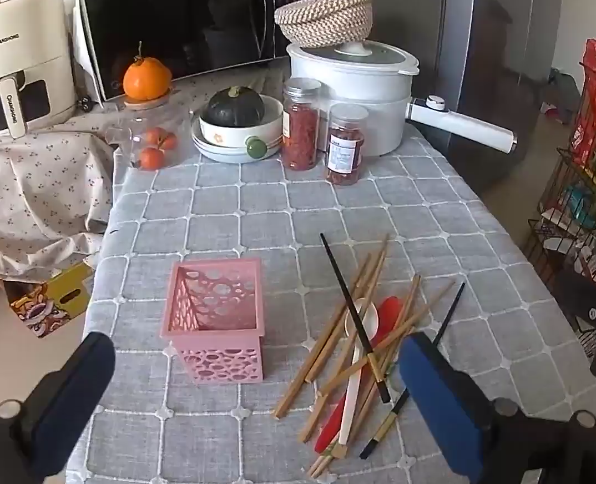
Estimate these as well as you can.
<question>Give the 3D distance separating the surface at <433, 400> and the surface at <424, 70>. Measure in centimetres.</question>
<answer>74.0 cm</answer>
<question>Compare the surface at <379, 36> with the surface at <357, 458>: which one is closer to the camera?</question>
<answer>the surface at <357, 458></answer>
<question>distance the surface at <379, 36> and the surface at <342, 442>
Measure in centimetres.</question>
<answer>80.3 cm</answer>
<question>How far away does the surface at <219, 322> sit from the point where this was shot in centimetres?</question>
<answer>33.1 cm</answer>
